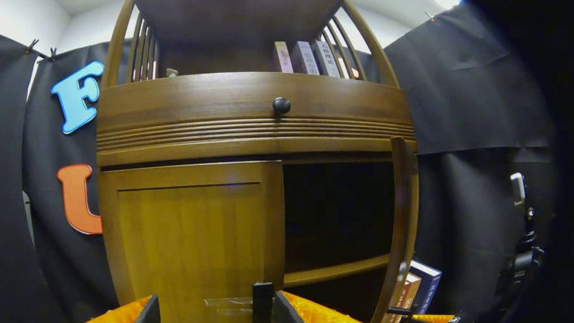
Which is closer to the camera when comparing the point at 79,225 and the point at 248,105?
the point at 248,105

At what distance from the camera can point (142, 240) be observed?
23.7 centimetres

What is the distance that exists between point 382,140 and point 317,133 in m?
0.120

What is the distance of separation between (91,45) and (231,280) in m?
1.128

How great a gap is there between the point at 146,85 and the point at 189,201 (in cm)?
19.4

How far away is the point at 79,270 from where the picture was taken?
1.560 feet

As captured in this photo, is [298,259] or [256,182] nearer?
[256,182]

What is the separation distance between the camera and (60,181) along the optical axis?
49.4 cm

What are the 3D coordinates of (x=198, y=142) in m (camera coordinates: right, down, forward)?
(-0.107, -0.029, 0.270)

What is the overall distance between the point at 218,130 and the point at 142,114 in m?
0.106

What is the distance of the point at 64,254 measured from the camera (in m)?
0.458

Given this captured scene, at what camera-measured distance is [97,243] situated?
20.56 inches

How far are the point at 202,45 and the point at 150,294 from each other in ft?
2.626

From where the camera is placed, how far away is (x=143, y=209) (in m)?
0.242

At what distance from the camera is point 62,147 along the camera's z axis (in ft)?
1.688

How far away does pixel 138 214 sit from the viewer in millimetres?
239

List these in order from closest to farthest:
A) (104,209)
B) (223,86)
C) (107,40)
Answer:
(104,209) → (223,86) → (107,40)

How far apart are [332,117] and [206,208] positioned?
0.228 meters

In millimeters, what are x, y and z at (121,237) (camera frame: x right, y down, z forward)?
(-211, 109, 226)

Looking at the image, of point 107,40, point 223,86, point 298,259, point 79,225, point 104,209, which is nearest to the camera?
point 104,209

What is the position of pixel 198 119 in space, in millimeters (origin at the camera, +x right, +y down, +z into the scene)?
(-109, -64, 276)

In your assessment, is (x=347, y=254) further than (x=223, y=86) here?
Yes

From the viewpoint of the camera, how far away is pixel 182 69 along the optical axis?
644 millimetres
